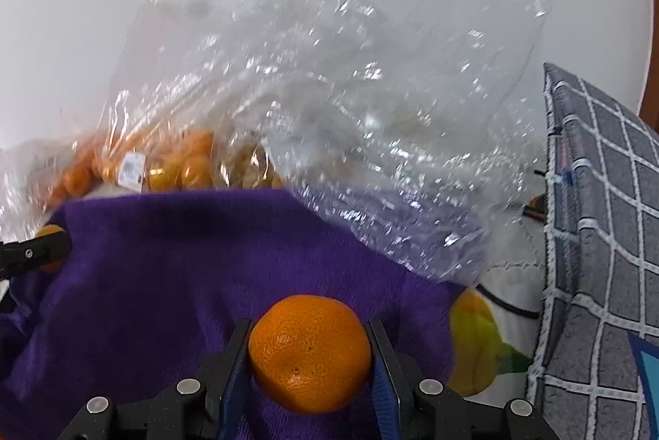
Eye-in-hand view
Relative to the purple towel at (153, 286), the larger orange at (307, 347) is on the right in the image.
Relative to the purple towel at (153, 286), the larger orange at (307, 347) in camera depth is closer.
